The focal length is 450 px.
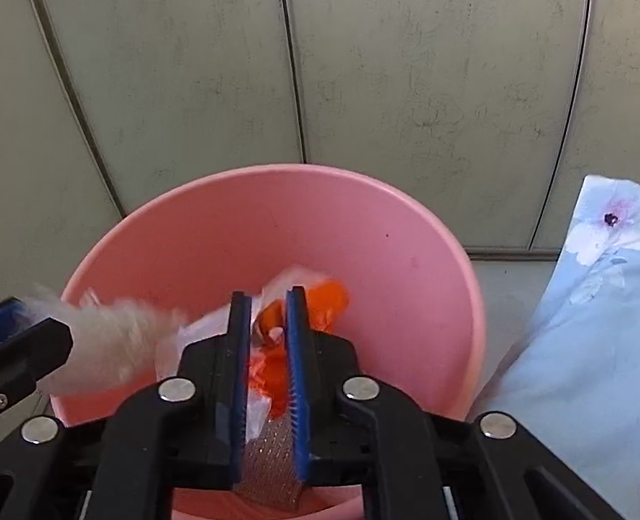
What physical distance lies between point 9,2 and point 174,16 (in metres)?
0.26

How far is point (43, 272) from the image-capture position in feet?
2.04

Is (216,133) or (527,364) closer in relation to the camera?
(527,364)

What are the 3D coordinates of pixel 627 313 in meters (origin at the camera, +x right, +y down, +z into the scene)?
(0.167, 0.036, 0.201)

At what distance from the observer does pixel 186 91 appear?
60.3 centimetres

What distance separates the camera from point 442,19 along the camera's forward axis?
47.9 cm

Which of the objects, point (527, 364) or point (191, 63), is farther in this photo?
point (191, 63)

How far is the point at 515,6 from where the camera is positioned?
449 mm

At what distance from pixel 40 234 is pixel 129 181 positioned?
0.694 feet

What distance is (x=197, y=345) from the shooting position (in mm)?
101

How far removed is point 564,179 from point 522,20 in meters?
0.28

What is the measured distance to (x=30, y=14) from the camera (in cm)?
48.4

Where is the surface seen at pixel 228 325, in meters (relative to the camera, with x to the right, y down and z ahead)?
(-0.022, 0.016, 0.107)

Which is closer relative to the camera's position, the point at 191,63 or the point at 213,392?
the point at 213,392

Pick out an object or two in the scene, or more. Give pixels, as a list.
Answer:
- orange-and-clear wrapper (275, 365)

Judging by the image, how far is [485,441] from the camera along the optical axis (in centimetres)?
7.1

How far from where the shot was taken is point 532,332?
0.22m

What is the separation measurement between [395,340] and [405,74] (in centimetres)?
38.5
